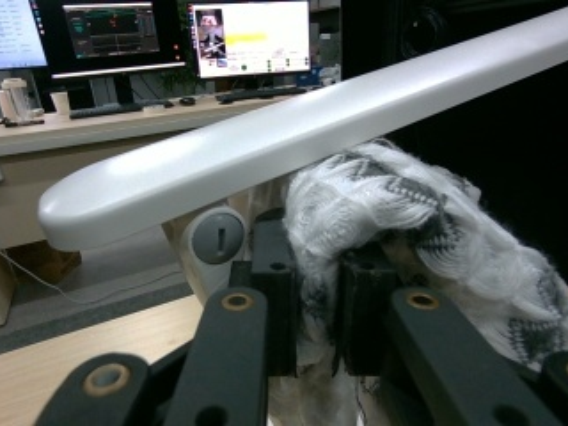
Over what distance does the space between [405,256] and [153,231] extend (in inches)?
93.20

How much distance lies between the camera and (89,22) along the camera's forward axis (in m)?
1.644

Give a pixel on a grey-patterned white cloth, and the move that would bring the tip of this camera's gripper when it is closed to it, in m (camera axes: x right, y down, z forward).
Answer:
(433, 240), offset (0.025, -0.002, -0.031)

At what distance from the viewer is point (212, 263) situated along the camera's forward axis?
78 millimetres

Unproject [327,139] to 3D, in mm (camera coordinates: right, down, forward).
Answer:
(10, -17, 87)

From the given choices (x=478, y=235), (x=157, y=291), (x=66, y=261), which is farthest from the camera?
(x=66, y=261)

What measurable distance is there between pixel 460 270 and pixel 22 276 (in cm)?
216.2

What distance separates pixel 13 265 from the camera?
174.2 centimetres

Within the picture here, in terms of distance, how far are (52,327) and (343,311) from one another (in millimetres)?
1783

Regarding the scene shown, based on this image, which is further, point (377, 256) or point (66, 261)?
point (66, 261)

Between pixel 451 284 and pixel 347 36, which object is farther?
pixel 347 36

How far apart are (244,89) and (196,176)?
81.66 inches

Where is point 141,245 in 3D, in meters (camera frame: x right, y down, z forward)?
(-0.808, 0.186, 2.156)

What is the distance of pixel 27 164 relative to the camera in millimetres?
1372

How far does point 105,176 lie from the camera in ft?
0.288

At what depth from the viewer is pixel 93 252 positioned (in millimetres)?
2103

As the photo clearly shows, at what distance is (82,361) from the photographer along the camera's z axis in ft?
1.466

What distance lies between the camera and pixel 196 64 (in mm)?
1905
